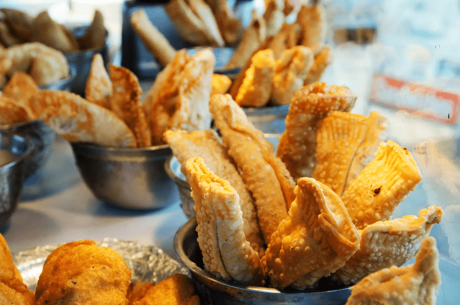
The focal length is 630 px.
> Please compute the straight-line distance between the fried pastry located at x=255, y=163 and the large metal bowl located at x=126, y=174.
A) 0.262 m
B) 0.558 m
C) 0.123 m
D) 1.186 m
A) 0.262 m
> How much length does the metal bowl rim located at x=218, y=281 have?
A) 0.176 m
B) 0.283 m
A) 0.176 m
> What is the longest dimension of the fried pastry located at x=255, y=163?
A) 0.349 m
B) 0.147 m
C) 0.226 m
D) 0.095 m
B) 0.147 m
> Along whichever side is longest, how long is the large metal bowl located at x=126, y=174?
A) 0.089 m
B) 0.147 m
B) 0.147 m
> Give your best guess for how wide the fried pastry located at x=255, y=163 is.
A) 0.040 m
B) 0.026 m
A) 0.040 m
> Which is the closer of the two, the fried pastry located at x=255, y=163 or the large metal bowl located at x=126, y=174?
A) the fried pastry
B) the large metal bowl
A) the fried pastry
